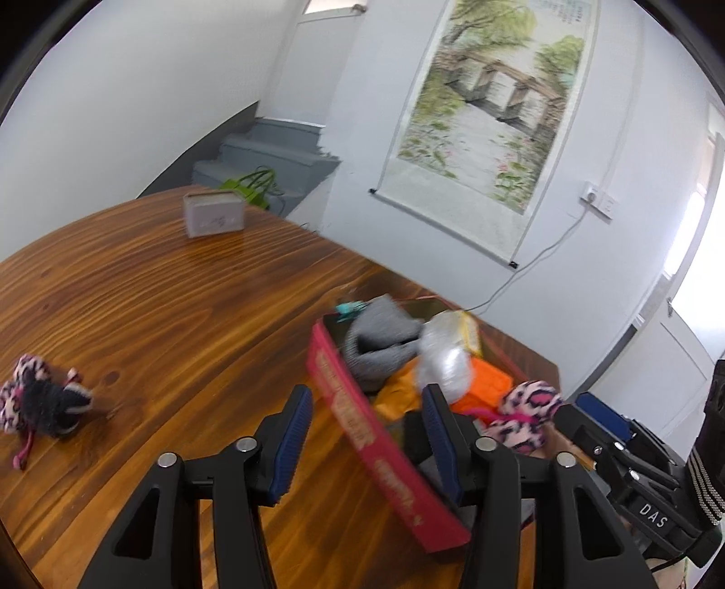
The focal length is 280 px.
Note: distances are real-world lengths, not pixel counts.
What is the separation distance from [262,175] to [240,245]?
994mm

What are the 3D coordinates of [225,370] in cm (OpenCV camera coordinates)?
(-13.3, 4.9, 23.6)

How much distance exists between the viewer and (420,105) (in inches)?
39.08

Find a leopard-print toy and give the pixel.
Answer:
[41,399]

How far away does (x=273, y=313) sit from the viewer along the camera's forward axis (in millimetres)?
317

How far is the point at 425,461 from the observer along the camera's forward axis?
0.154 metres

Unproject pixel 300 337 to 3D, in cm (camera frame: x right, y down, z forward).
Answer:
(-7.3, 2.1, 30.0)

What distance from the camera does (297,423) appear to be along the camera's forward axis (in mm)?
90

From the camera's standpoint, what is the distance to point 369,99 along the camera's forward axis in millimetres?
1105

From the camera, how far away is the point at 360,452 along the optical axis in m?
0.207

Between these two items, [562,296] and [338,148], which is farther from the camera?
[338,148]

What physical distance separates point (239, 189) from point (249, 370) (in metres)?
1.186

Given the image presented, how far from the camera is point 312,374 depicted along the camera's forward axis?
260 millimetres

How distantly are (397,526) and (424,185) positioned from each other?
128.5 cm

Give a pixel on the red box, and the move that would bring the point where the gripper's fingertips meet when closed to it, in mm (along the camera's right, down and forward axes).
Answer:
(363, 435), offset (-2, 53, 66)

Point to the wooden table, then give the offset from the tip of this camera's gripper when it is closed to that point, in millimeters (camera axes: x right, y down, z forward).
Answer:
[159, 308], offset (-244, -47, 131)

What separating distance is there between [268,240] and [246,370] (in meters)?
0.284

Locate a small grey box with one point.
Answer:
[213, 220]

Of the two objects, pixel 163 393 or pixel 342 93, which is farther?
pixel 342 93

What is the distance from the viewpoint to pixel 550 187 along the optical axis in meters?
0.866

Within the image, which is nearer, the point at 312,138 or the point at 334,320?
the point at 334,320
